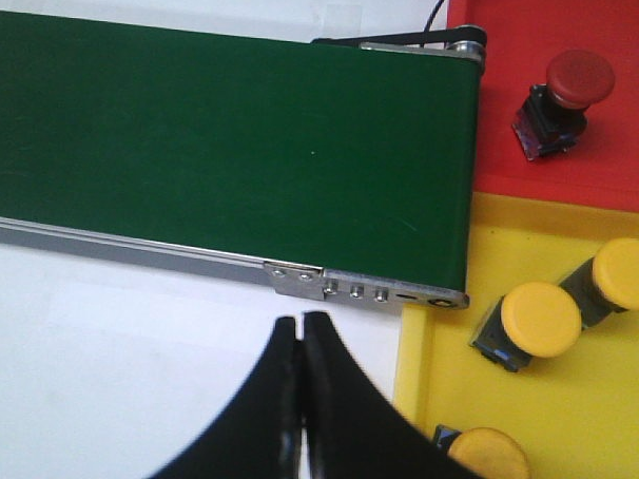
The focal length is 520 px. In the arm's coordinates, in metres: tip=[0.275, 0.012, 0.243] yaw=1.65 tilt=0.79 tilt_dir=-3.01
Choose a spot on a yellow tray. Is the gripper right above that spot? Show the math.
Yellow tray: at (569, 407)
Where the gripper would land: (331, 420)
Offset right in the picture ≈ 0.142 m
Offset up in the picture ≈ 0.005 m
Picture right, in the arm's axes = (cos(yaw), sin(yaw)) = (cos(1.65), sin(1.65)) = (-0.079, 0.997)
Picture up, in the arm's axes = (-sin(yaw), cos(yaw)) = (-0.997, -0.079)
Move = offset right * picture right + offset up * picture up = 0.142 * (-0.079, 0.997) + 0.005 * (-0.997, -0.079) = (-0.016, 0.141) m
Target = tip + move = (0.275, 0.012) + (-0.016, 0.141) = (0.259, 0.153) m
Length of the move = sqrt((-0.016)^2 + 0.141^2) = 0.142 m
Lined up (within 0.02 m)? 0.142 >= 0.02, so no
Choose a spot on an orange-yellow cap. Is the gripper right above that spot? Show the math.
Orange-yellow cap: at (483, 449)
Where the gripper would land: (331, 420)
Offset right in the picture ≈ 0.071 m
Offset up in the picture ≈ -0.018 m
Picture right, in the arm's axes = (cos(yaw), sin(yaw)) = (cos(1.65), sin(1.65)) = (-0.079, 0.997)
Picture up, in the arm's axes = (-sin(yaw), cos(yaw)) = (-0.997, -0.079)
Move = offset right * picture right + offset up * picture up = 0.071 * (-0.079, 0.997) + (-0.018) * (-0.997, -0.079) = (0.012, 0.072) m
Target = tip + move = (0.275, 0.012) + (0.012, 0.072) = (0.287, 0.084) m
Length of the move = sqrt(0.012^2 + 0.072^2) = 0.073 m
Lined up (within 0.02 m)? 0.073 >= 0.02, so no
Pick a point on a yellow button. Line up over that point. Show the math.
Yellow button: at (539, 312)
Where the gripper would land: (331, 420)
Offset right in the picture ≈ 0.107 m
Offset up in the picture ≈ 0.045 m
Picture right, in the arm's axes = (cos(yaw), sin(yaw)) = (cos(1.65), sin(1.65)) = (-0.079, 0.997)
Picture up, in the arm's axes = (-sin(yaw), cos(yaw)) = (-0.997, -0.079)
Move = offset right * picture right + offset up * picture up = 0.107 * (-0.079, 0.997) + 0.045 * (-0.997, -0.079) = (-0.053, 0.103) m
Target = tip + move = (0.275, 0.012) + (-0.053, 0.103) = (0.222, 0.115) m
Length of the move = sqrt((-0.053)^2 + 0.103^2) = 0.116 m
Lined up before the move (within 0.02 m)? 0.116 >= 0.02, so no
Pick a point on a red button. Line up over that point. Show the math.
Red button: at (581, 78)
Where the gripper would land: (331, 420)
Offset right in the picture ≈ 0.156 m
Offset up in the picture ≈ 0.180 m
Picture right, in the arm's axes = (cos(yaw), sin(yaw)) = (cos(1.65), sin(1.65)) = (-0.079, 0.997)
Picture up, in the arm's axes = (-sin(yaw), cos(yaw)) = (-0.997, -0.079)
Move = offset right * picture right + offset up * picture up = 0.156 * (-0.079, 0.997) + 0.180 * (-0.997, -0.079) = (-0.192, 0.141) m
Target = tip + move = (0.275, 0.012) + (-0.192, 0.141) = (0.083, 0.153) m
Length of the move = sqrt((-0.192)^2 + 0.141^2) = 0.238 m
Lined up before the move (within 0.02 m)? 0.238 >= 0.02, so no
